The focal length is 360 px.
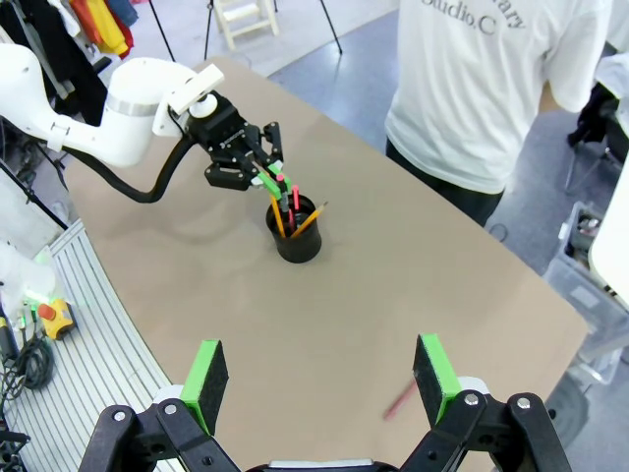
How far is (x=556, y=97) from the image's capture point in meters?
0.505

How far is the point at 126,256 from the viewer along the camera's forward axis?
683 millimetres

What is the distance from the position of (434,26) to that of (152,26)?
3734mm

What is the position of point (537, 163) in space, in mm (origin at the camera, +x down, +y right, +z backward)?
(-480, 1321, -1801)

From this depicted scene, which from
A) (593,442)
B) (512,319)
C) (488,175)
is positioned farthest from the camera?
(593,442)

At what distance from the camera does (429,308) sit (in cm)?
57.3

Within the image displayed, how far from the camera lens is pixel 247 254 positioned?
0.656m

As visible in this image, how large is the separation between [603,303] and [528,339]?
1.260 meters

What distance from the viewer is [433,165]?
0.777 m

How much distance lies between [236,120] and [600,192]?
7.298 feet

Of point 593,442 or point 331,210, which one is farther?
point 593,442

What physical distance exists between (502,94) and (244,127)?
458mm

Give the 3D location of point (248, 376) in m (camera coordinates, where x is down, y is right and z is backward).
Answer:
(0.217, -0.110, -0.555)

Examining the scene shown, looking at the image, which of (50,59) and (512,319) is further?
(50,59)

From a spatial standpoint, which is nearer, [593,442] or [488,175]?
[488,175]

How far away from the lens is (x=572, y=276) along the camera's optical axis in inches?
52.25

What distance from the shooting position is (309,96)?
2241 mm

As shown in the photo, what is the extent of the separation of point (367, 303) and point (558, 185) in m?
1.796

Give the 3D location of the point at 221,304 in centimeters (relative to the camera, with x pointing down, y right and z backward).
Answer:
(10.7, -16.7, -61.6)

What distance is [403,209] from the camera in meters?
0.663

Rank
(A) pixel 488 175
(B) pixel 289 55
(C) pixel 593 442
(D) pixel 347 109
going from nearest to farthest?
(A) pixel 488 175 → (C) pixel 593 442 → (D) pixel 347 109 → (B) pixel 289 55

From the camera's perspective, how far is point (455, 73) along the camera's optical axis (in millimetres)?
566

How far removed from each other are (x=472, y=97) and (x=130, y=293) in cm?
75.9
